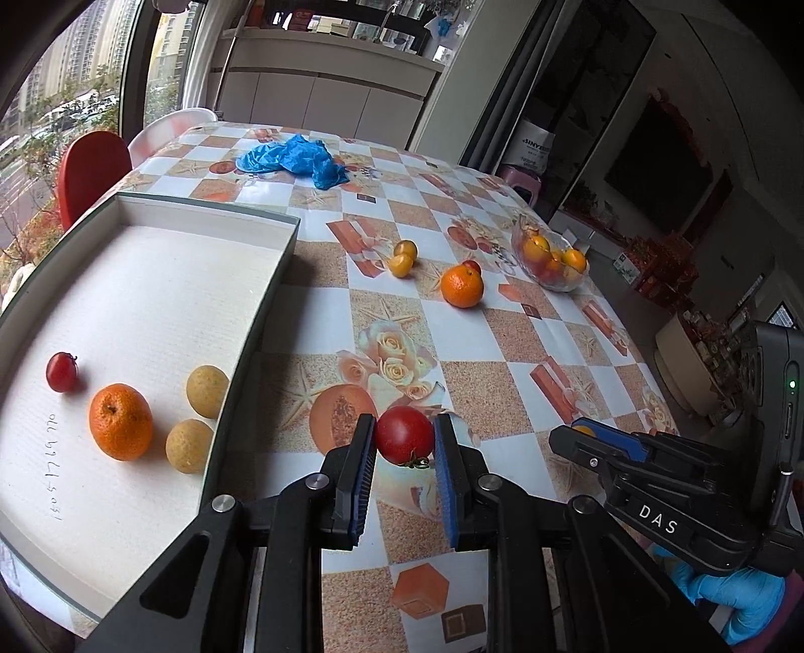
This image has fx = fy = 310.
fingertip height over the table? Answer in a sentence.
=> I'd estimate 5.0 centimeters.
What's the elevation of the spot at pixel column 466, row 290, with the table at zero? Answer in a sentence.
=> Its height is 2.3 centimeters.
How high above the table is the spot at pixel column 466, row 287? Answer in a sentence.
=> It's 2.5 centimeters up.
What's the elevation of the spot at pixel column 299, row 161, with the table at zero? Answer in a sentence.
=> Its height is 2.2 centimeters.
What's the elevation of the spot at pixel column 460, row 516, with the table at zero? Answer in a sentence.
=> It's 9.1 centimeters up.
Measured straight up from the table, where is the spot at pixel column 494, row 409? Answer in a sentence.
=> It's 0.0 centimeters up.
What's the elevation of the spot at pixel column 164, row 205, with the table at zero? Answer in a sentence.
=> It's 2.8 centimeters up.
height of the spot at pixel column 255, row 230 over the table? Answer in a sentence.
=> It's 1.7 centimeters up.
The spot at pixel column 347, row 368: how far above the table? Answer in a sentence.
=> Its height is 0.0 centimeters.
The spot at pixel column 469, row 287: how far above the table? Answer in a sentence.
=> It's 2.5 centimeters up.
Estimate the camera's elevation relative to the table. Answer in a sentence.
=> The camera is at 16.5 centimeters.
